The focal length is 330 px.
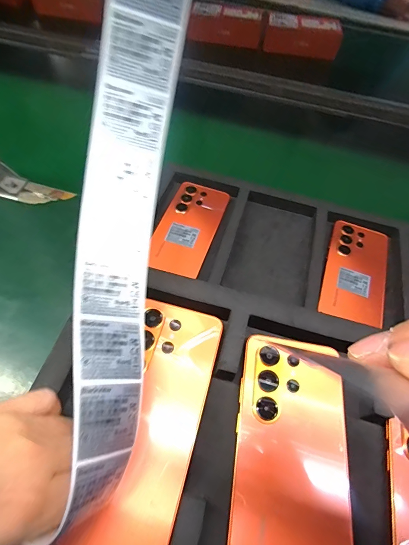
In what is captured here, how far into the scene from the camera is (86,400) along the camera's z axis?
0.555 feet

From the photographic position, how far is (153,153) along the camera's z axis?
0.712 feet

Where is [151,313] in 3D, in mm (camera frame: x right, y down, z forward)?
(-44, 34, 273)

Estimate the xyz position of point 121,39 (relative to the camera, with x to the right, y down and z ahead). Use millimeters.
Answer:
(-49, -139, 195)

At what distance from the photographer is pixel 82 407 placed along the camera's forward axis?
0.546 feet

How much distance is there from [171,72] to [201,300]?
0.557ft

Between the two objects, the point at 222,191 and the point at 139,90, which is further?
the point at 222,191

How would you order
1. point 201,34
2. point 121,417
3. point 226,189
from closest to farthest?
point 121,417, point 226,189, point 201,34

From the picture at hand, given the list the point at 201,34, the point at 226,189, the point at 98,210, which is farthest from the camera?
the point at 201,34

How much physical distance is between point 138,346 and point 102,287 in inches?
1.67

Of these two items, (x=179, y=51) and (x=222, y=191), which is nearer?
(x=179, y=51)

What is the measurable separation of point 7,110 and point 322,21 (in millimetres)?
871

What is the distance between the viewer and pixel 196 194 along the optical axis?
1.598 ft

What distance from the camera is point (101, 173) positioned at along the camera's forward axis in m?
0.207

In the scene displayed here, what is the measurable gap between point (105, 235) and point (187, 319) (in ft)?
0.341

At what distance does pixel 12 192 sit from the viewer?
48.2 cm

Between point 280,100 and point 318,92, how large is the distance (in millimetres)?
113

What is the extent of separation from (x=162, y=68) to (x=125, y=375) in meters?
0.188

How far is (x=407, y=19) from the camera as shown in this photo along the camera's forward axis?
1.011 metres

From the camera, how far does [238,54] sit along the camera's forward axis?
91.3 cm

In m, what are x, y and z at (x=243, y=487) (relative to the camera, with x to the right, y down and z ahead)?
(0.025, 0.142, 0.216)

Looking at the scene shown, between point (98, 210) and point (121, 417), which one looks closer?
point (121, 417)

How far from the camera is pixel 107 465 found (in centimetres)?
17.2
